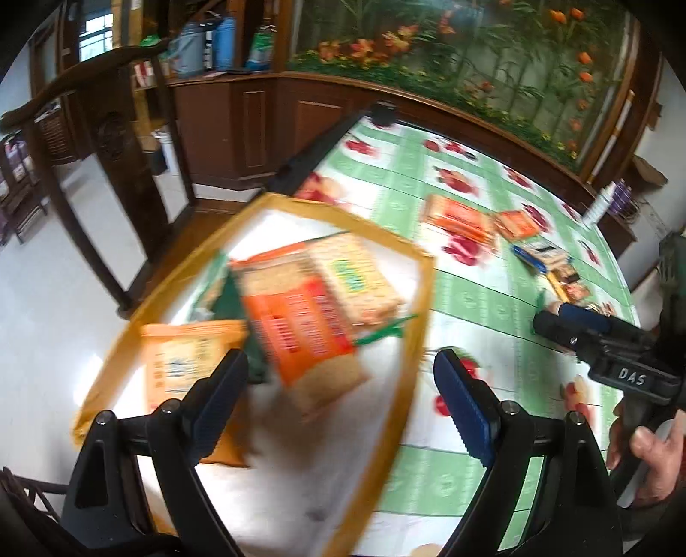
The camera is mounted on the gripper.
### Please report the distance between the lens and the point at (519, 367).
Around 8.7in.

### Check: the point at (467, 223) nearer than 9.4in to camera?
No.

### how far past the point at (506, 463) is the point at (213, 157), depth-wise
Around 49.2in.

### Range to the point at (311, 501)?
Around 5.1in.

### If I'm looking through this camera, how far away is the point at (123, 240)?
Around 44.4in.

